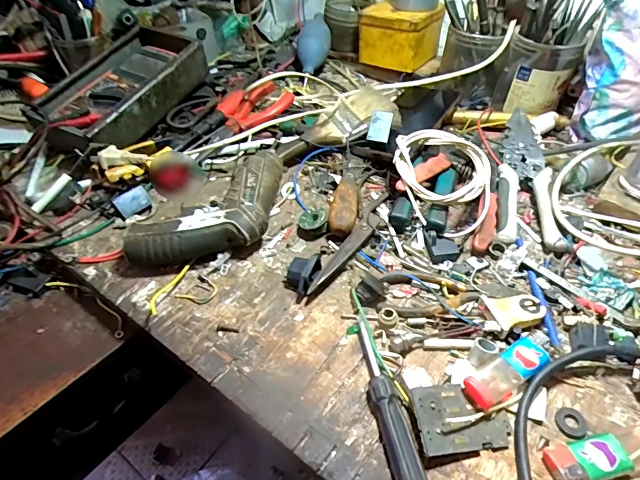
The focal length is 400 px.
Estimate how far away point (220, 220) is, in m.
0.374
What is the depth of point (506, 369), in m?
0.278
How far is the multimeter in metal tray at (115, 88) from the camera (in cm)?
49.9
